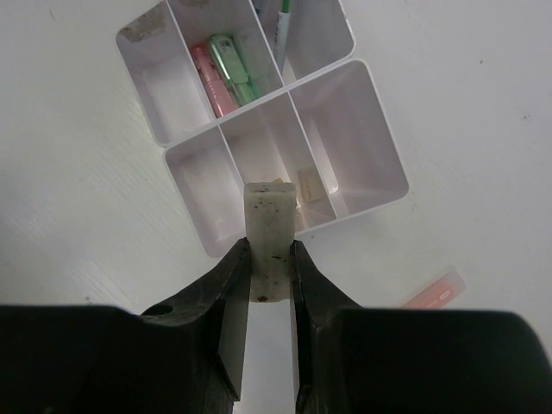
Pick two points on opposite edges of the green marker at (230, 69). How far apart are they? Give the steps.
Real size ≈ 2.3 cm
Endpoints: (221, 74), (243, 64)
Size in pixels = √((243 - 221)² + (74 - 64)²) = 24 px
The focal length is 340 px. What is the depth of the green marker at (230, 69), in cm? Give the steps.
Distance from the camera = focal length × real size / size in pixels = 340 × 2.3 / 24 = 32.6 cm
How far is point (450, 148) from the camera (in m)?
0.37
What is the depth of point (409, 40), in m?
0.36
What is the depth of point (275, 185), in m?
0.13
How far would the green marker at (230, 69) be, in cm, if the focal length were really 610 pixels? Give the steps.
Distance from the camera = focal length × real size / size in pixels = 610 × 2.3 / 24 = 58.5 cm
